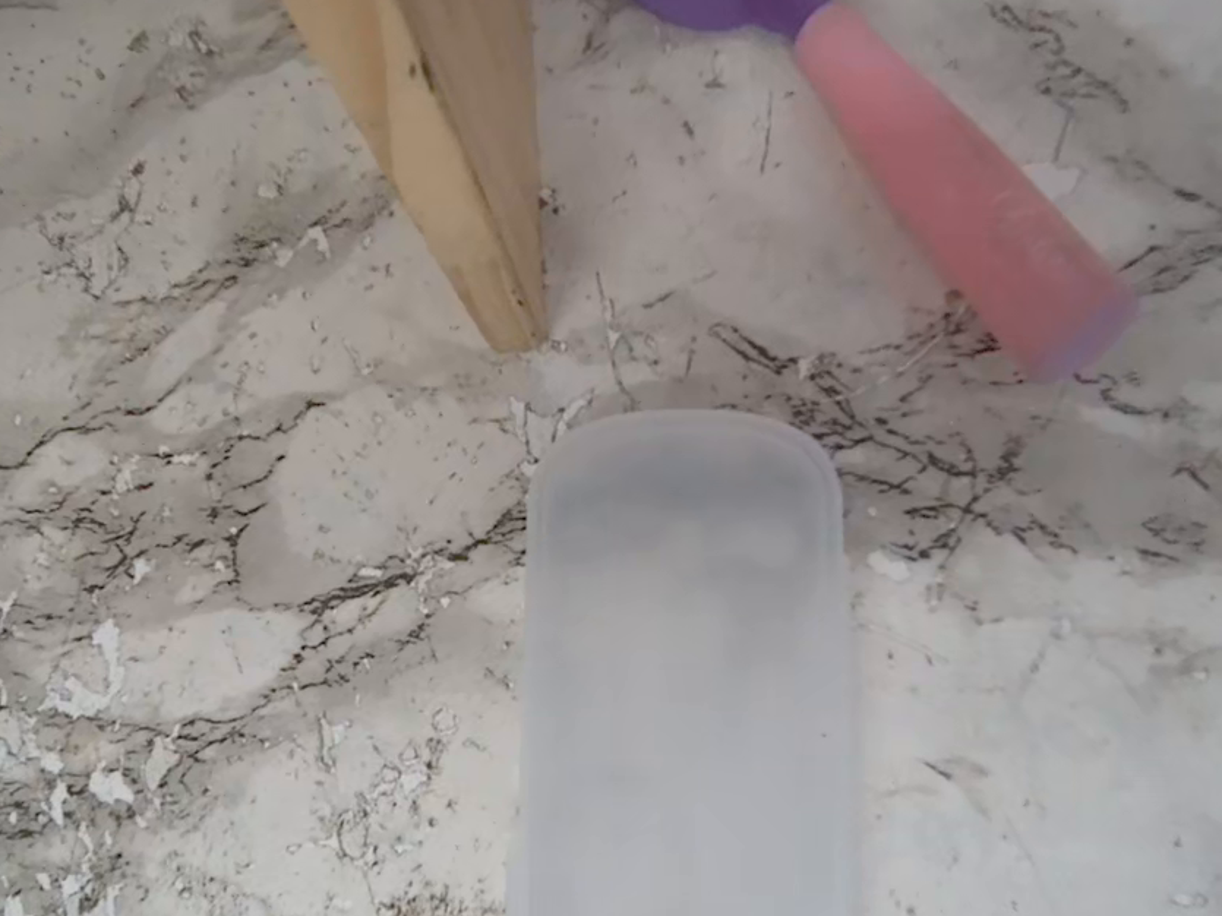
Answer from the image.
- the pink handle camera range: 21.0cm
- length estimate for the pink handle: 10.3cm
